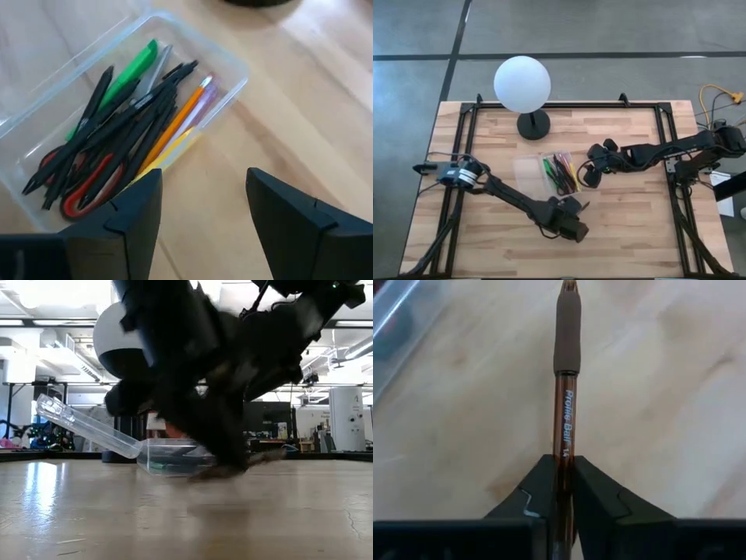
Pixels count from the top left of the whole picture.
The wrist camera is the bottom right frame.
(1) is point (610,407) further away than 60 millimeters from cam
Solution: yes
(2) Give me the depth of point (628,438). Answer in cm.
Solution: approximately 13.3 centimeters
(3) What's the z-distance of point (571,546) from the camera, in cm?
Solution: approximately 9.7 centimeters
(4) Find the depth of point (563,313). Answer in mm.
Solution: approximately 104 millimeters
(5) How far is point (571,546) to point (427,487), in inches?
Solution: approximately 2.6 inches
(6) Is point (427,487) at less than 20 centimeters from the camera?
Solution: yes
